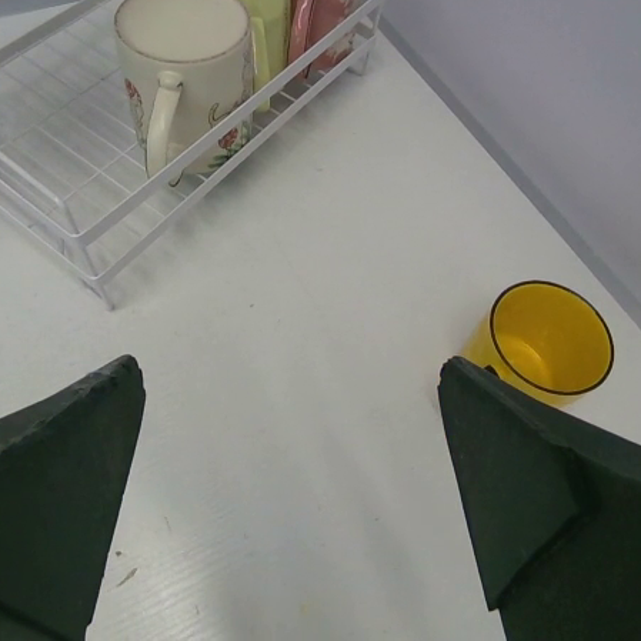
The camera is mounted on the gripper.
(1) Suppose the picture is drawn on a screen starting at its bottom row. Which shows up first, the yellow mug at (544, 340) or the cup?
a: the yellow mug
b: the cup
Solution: a
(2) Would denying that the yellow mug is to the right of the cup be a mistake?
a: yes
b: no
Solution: a
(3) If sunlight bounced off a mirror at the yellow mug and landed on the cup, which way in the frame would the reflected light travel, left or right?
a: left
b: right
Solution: a
